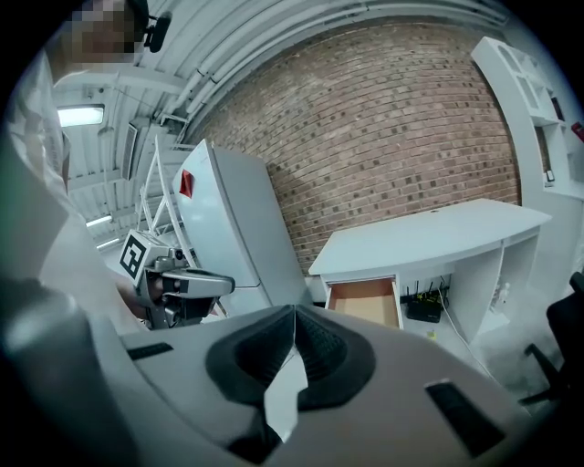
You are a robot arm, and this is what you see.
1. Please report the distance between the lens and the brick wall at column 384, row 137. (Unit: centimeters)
Roughly 72.9 cm.
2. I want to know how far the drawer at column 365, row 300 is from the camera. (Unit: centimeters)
Roughly 58.4 cm.
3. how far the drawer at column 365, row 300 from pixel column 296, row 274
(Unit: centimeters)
Roughly 66.5 cm.
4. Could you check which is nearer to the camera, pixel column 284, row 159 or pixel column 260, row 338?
Pixel column 260, row 338.
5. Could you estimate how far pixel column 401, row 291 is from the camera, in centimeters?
Roughly 90.8 cm.
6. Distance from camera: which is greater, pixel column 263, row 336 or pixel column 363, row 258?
Pixel column 363, row 258.
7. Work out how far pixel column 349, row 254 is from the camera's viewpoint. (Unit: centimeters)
Roughly 59.1 cm.
